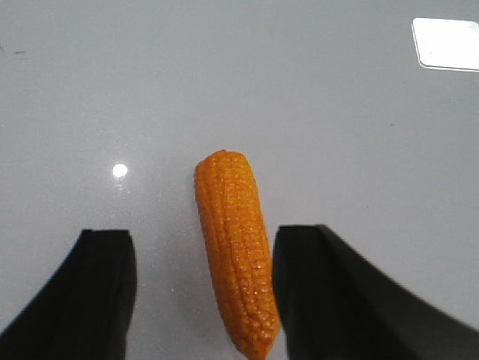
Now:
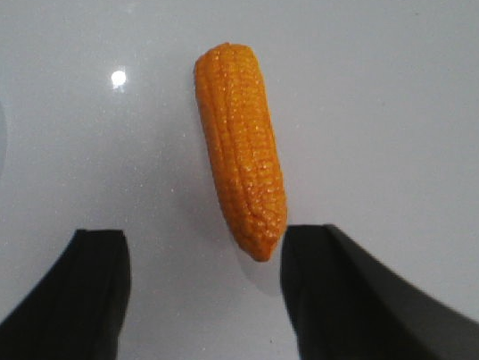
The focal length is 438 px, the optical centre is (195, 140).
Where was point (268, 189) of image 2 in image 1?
[263, 289]
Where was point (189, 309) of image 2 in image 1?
out of view
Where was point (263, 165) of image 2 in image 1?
[257, 265]
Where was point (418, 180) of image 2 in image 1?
[407, 282]
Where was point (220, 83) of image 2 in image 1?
[218, 187]
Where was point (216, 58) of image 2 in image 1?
[213, 164]
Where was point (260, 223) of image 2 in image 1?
[255, 324]
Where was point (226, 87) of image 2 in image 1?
[222, 191]
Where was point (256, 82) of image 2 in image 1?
[250, 186]
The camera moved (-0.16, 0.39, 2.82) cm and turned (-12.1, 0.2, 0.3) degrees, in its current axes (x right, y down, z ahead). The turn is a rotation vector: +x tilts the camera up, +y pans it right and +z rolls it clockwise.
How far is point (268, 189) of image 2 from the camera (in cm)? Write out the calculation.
Match in image 1: (263, 289)
Lens distortion: small
Without the rotation = (263, 289) rotated by (12.1, -0.2, -0.3) degrees = (259, 191)
Parallax in x = 259 − 268 = -9 px, too small to triangulate
Estimated depth ≈ 24.5 cm
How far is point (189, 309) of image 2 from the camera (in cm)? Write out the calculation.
Match in image 1: out of view, so can't triangulate
Estimated depth ≈ 25.9 cm
